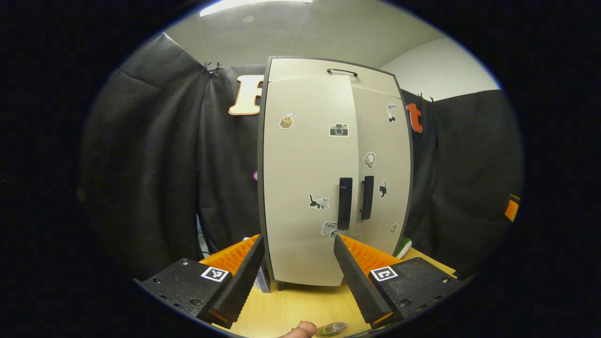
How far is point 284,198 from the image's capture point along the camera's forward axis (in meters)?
0.393

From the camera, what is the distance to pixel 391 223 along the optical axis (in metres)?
0.418

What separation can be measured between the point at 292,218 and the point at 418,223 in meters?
1.043

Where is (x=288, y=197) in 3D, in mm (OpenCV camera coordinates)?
(-29, 81, 392)

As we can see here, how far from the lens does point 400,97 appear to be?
1.367ft

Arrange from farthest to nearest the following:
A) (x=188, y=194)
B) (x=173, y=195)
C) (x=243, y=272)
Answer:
(x=188, y=194)
(x=173, y=195)
(x=243, y=272)

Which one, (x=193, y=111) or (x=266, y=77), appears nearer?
(x=266, y=77)

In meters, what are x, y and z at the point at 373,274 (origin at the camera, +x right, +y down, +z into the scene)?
(0.046, 0.072, 0.063)

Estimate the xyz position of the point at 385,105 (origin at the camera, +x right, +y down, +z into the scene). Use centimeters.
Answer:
(29.7, -25.7, 41.0)

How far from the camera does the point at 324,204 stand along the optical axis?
381 mm

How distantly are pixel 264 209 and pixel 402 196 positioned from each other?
0.451 meters

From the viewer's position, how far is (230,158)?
718 millimetres

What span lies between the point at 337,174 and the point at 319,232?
0.193 m

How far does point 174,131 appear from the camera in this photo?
1.498 ft

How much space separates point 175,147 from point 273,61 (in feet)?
1.815

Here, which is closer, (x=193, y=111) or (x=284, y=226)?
(x=284, y=226)

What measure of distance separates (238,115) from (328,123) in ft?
1.784

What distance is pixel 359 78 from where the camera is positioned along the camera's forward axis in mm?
409

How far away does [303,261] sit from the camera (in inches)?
15.83

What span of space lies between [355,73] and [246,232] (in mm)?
1012

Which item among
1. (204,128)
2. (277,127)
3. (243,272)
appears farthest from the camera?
(204,128)

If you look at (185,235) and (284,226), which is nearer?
(284,226)

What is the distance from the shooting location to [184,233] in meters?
0.484
